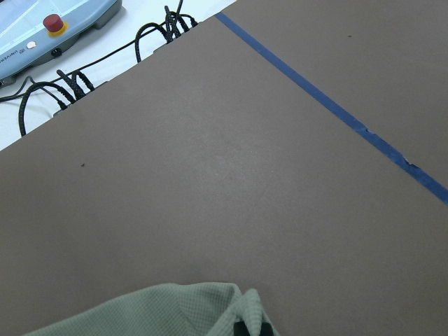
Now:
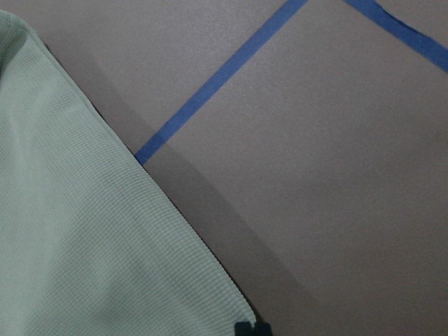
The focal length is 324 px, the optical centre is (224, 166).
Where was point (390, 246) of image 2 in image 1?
out of view
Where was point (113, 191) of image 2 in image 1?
out of view
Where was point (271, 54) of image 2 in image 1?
out of view
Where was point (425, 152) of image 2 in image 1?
out of view
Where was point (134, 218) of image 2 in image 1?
out of view
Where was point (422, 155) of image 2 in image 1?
out of view
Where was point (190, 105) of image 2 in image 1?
out of view
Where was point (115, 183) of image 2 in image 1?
out of view
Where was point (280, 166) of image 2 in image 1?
out of view
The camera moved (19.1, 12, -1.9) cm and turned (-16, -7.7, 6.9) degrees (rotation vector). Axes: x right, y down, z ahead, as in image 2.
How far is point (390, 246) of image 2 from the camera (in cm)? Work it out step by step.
Same point in image 1: out of view, so can't triangulate
Depth by eye ≈ 15.7 cm
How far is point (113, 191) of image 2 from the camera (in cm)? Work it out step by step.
Same point in image 1: out of view, so can't triangulate
Depth by eye ≈ 18.9 cm
